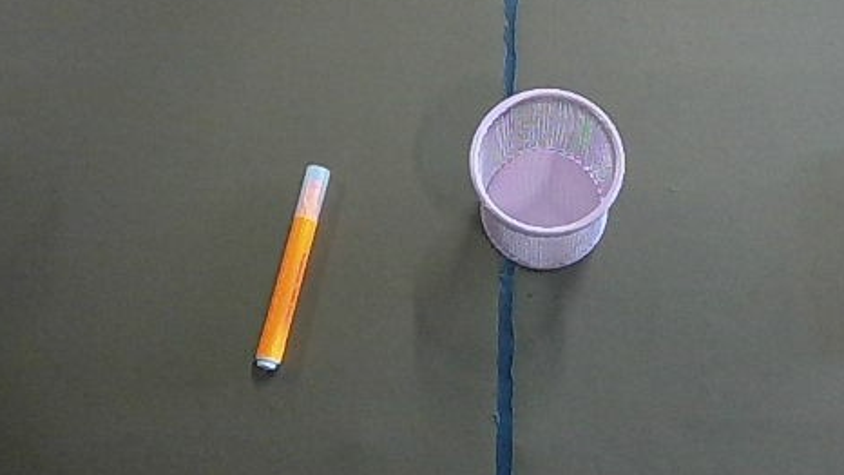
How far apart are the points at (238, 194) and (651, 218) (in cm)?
27.3
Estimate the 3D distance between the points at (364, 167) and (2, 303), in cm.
24.6
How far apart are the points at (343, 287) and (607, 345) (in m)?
0.174
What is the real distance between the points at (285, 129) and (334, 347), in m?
0.155
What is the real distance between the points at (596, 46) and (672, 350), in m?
0.217
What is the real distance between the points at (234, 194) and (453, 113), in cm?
15.5
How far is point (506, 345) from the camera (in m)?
0.803
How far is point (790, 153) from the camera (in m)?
0.855
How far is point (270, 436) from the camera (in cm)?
78.3
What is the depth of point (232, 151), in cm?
85.2
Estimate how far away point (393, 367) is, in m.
0.799
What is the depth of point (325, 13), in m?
0.886
